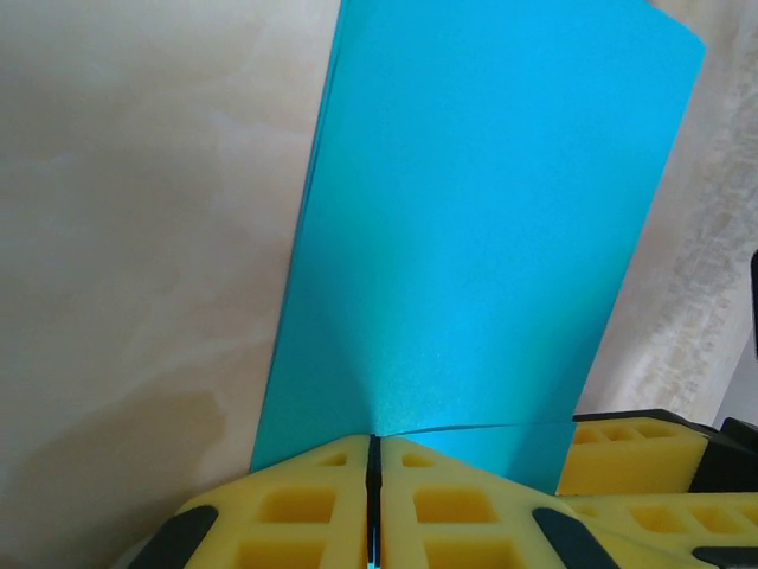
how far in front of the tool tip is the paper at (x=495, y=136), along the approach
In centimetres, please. Approx. 2.1 centimetres.
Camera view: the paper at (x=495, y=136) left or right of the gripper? Right, judging by the image.
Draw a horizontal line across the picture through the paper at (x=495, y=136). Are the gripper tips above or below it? In the picture, the gripper tips are below the paper at (x=495, y=136).
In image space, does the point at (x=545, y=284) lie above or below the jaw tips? The point at (x=545, y=284) appears above the jaw tips in the frame.
